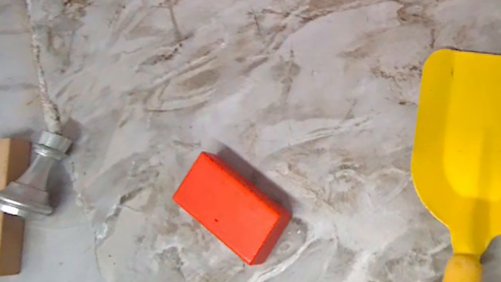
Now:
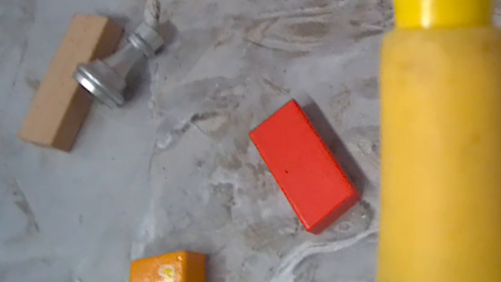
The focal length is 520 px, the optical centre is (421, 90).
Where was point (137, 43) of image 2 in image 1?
[45, 152]
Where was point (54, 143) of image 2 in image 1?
[0, 271]
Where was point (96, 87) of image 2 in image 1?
[19, 209]
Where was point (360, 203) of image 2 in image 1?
[292, 221]
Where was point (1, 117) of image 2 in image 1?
out of view
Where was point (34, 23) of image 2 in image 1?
out of view
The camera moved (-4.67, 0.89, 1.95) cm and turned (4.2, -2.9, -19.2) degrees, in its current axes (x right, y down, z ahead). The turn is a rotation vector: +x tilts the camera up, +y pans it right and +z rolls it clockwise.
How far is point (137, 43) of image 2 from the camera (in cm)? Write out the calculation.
Same point in image 1: (45, 152)
Lens distortion: small
Without the rotation = (45, 152) rotated by (-4.2, 2.9, 19.2) degrees = (77, 68)
Parallax in x = 77 - 137 = -60 px
Pixels from centre = 77 - 421 = -344 px
Depth = (focal length * move right - pixels from centre * move ahead) / parallax = (520 * (-4.67) - (-344) * 1.95) / (-60) = (-2428.4 - (-670.8)) / (-60) = -1757.6 / (-60) = 29.3 cm
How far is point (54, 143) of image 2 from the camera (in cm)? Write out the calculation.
Same point in image 1: (0, 271)
Lens distortion: small, but non-square pixels can throw off triangulation
Depth by eye ≈ 28.5 cm
